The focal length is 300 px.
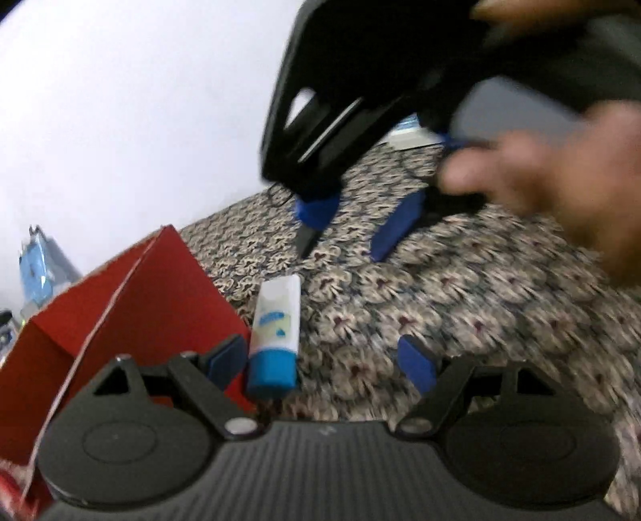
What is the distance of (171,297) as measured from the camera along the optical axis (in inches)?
5.90

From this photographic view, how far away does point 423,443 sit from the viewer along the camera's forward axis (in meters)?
0.05

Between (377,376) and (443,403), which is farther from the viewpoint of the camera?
(377,376)

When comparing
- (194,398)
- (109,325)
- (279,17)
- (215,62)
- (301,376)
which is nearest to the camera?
(194,398)

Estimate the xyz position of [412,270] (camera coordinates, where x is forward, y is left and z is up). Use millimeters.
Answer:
(245, -68, -4)

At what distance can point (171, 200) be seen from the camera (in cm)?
57.6

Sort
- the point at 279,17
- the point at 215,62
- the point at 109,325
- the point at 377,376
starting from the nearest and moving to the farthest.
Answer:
the point at 109,325 → the point at 377,376 → the point at 279,17 → the point at 215,62

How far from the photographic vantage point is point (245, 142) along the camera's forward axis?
51.8cm

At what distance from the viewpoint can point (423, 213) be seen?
0.463 feet

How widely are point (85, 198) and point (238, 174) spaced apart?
0.43m

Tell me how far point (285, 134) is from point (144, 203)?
634mm

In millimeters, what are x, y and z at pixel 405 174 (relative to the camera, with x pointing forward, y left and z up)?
(394, -104, 128)

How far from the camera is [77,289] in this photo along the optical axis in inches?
8.05

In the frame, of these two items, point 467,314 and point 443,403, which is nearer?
point 443,403

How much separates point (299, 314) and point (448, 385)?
7.49 inches

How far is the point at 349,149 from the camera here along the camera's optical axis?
0.10 m

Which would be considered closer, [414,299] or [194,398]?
[194,398]

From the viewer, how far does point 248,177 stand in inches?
22.07

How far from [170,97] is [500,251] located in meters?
0.59

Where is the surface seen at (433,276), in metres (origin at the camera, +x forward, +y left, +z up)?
(0.230, -0.083, -0.009)

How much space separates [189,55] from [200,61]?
29 mm

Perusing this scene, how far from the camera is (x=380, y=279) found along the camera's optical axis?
0.25m

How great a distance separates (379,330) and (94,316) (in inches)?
10.58
